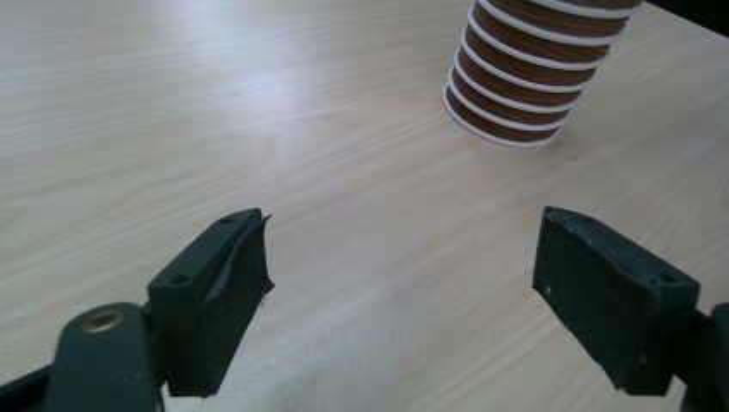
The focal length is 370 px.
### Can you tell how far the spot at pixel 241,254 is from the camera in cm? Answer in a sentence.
I'd estimate 8.2 cm.

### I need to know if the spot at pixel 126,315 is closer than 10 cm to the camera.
Yes

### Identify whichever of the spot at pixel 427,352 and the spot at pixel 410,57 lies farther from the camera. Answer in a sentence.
It's the spot at pixel 410,57.

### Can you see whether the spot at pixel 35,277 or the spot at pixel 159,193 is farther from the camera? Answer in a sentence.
The spot at pixel 159,193 is further away.

